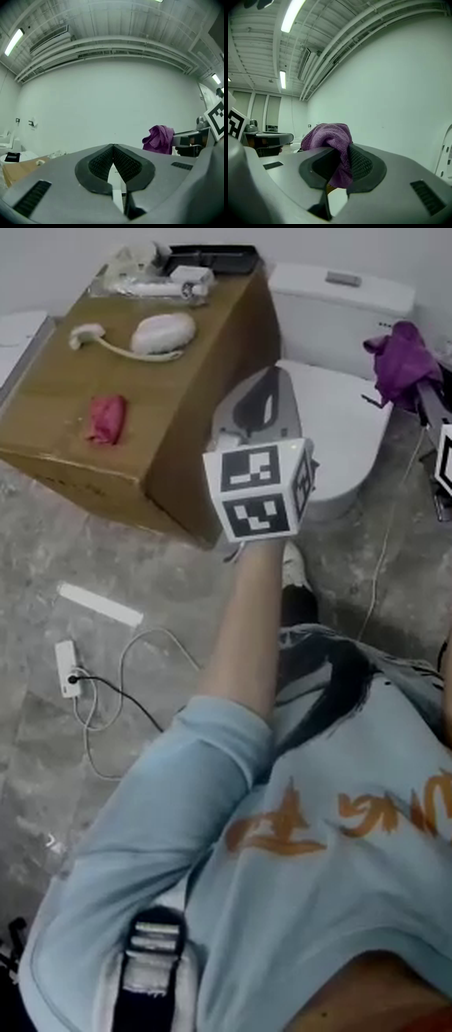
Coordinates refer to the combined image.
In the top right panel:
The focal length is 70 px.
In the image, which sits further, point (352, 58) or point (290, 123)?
point (290, 123)

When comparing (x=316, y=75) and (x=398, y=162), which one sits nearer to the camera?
(x=398, y=162)

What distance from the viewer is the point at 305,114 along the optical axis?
3.77m

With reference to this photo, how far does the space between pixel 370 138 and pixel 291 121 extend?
3.94 meters

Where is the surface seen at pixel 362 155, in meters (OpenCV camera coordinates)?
(0.025, 0.049, 0.064)

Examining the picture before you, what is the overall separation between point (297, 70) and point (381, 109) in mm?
2796

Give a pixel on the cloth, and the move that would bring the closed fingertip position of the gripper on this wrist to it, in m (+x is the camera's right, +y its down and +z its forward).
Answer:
[330,138], offset (-0.017, -0.012, -0.013)

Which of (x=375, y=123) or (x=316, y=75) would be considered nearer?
(x=375, y=123)

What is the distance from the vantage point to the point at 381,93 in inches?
28.40

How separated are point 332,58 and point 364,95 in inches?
52.47

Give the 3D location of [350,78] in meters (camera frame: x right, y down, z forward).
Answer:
(0.193, -0.651, 1.187)

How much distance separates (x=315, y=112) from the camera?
250.1 cm

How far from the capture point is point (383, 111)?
682 millimetres

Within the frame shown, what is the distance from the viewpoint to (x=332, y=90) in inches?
65.16

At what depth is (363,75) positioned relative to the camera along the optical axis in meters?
0.94

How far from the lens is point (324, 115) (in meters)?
1.88

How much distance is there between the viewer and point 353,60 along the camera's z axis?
45.47 inches

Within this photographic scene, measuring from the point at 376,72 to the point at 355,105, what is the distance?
59.7 centimetres
